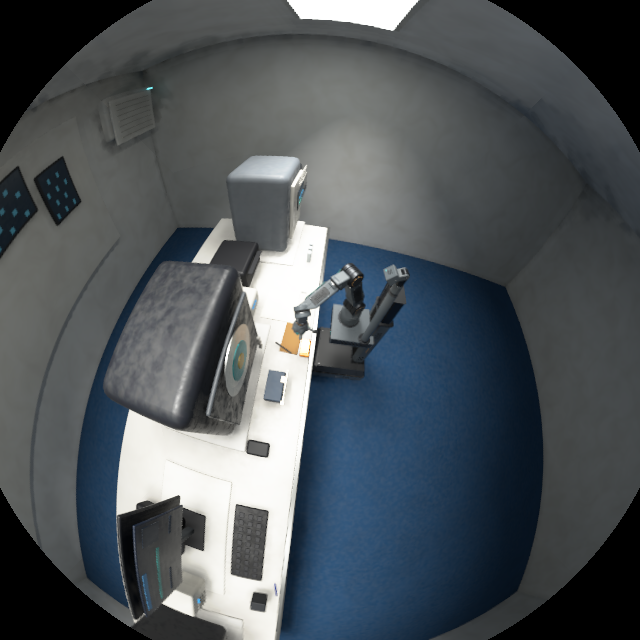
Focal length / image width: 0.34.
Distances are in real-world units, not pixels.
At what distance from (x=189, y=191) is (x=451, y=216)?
408.0 centimetres

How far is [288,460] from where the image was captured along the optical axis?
103.3 cm

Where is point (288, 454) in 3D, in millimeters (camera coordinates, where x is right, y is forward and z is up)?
(-176, 1052, -754)

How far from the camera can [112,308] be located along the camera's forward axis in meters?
2.023

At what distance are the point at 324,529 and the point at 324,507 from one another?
0.833ft

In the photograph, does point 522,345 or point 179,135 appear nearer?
point 179,135

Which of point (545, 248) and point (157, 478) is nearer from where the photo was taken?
point (157, 478)

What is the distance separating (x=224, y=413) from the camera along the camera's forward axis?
0.774 meters

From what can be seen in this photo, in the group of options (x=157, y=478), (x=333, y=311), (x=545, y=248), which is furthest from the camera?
(x=545, y=248)

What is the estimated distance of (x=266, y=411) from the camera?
3.827ft

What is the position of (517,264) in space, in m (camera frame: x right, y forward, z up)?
(3.914, 2.956, 1.100)

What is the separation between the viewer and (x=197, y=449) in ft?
3.204

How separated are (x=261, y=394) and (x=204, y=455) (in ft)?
1.737

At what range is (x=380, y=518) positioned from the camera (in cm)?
144.7

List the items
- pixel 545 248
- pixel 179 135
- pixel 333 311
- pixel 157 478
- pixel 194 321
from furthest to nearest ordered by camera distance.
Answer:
pixel 545 248 > pixel 179 135 > pixel 333 311 > pixel 157 478 > pixel 194 321

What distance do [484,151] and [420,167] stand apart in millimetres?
979

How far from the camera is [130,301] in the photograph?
2329 millimetres

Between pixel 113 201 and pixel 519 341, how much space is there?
6.685 metres

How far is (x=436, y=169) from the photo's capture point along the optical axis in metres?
2.060

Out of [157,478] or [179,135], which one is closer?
[157,478]

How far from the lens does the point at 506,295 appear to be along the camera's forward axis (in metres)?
3.379

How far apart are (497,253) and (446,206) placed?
152.6 cm

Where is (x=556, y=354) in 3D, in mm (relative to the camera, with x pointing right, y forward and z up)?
(3942, 2040, -575)
